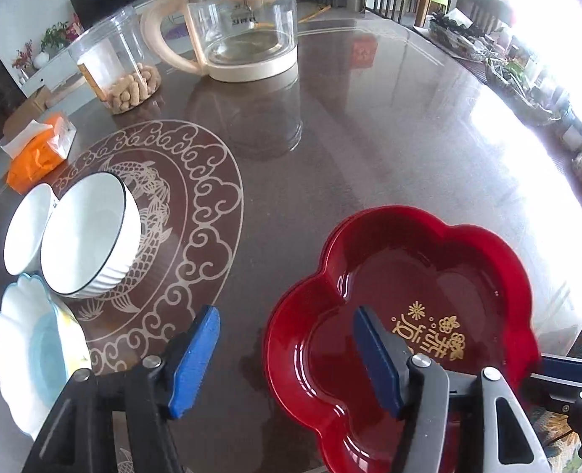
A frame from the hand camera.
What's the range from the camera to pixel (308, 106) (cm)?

27.9 centimetres from the camera.

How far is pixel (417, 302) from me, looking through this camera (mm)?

Its depth is about 156 millimetres.

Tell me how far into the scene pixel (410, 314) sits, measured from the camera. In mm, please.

The depth is 154 millimetres.

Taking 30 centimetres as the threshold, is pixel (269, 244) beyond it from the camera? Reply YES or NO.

NO

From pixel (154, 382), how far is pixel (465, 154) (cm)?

Looks like 34.2 centimetres.

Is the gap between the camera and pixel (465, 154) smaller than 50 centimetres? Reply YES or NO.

YES

